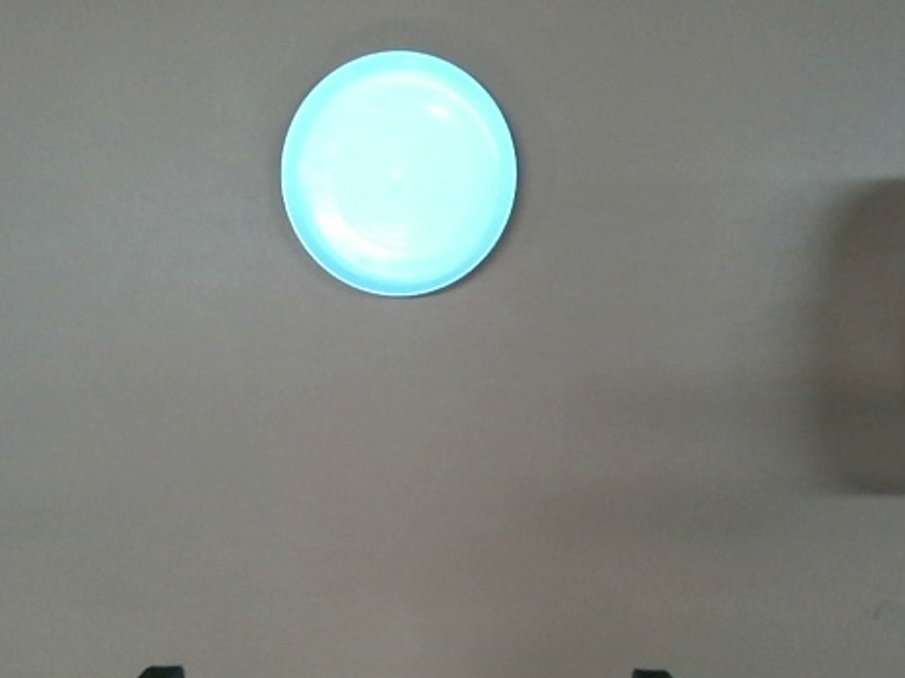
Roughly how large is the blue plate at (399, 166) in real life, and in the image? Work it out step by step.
True size ~ 18.6 cm
Opposite edges: (399, 51), (399, 296)
Apparent size = 296 - 51 = 245 px
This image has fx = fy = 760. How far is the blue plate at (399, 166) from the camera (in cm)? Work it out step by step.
Distance from the camera = focal length * true size / apparent size = 760 * 18.6 / 245 = 57.7 cm
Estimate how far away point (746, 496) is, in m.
0.64
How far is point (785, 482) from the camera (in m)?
0.63
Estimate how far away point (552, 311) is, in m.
0.62
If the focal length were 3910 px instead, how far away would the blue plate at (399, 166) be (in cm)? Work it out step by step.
Distance from the camera = focal length * true size / apparent size = 3910 * 18.6 / 245 = 296.8 cm
